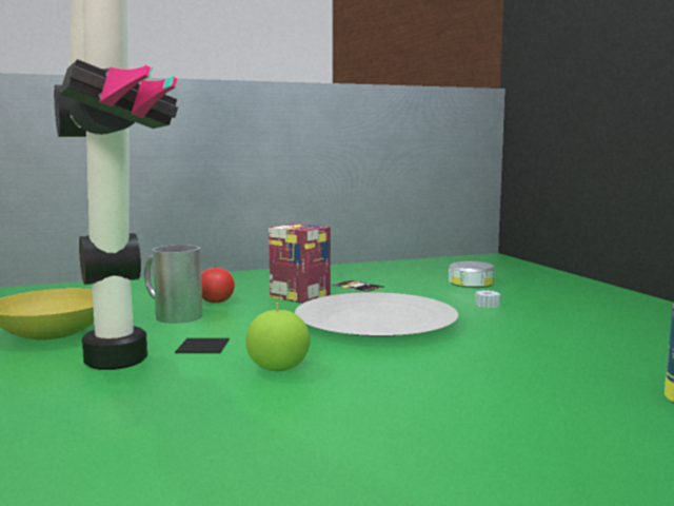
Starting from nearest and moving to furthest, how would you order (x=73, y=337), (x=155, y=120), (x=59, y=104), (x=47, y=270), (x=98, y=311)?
(x=155, y=120)
(x=59, y=104)
(x=98, y=311)
(x=73, y=337)
(x=47, y=270)

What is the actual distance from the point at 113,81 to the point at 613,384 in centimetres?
58.6

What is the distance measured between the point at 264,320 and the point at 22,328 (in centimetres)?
33.6

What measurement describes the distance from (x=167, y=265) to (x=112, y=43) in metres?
0.37

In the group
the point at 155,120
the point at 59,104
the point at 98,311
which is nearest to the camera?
the point at 155,120

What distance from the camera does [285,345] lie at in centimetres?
70.2

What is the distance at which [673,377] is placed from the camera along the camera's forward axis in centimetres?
62.9

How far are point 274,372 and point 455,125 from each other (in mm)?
883

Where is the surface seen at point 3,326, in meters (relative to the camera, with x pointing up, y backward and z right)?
(-0.095, -0.821, -0.431)

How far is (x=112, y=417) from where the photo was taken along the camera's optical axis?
2.000 ft

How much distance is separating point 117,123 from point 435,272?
0.82 meters

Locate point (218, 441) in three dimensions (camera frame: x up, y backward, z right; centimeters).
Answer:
(-16.6, -56.2, -10.5)

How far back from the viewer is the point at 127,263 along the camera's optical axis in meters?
0.73

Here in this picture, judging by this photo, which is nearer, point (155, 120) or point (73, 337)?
point (155, 120)

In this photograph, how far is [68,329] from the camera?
2.747 feet

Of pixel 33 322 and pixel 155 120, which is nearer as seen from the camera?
pixel 155 120

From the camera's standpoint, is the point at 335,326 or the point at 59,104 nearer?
the point at 59,104

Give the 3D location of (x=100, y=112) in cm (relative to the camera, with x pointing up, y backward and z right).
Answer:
(12.9, -58.5, -21.8)

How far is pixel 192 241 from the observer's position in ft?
4.17

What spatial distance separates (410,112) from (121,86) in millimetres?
974

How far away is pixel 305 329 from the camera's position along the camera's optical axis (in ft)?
2.39

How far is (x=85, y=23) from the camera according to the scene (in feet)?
2.04

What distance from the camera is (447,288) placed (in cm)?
115.3
